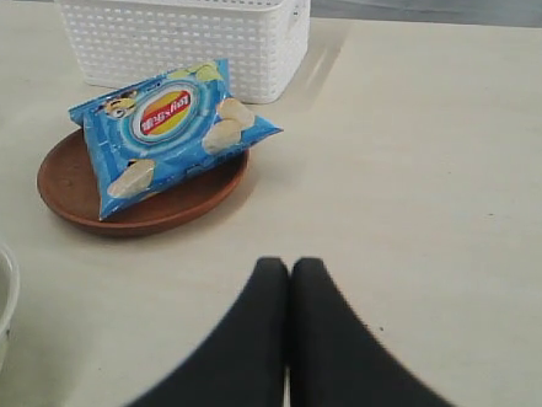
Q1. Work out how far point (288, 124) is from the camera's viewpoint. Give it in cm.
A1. 50 centimetres.

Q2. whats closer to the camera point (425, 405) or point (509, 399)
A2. Point (425, 405).

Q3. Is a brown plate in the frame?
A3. Yes.

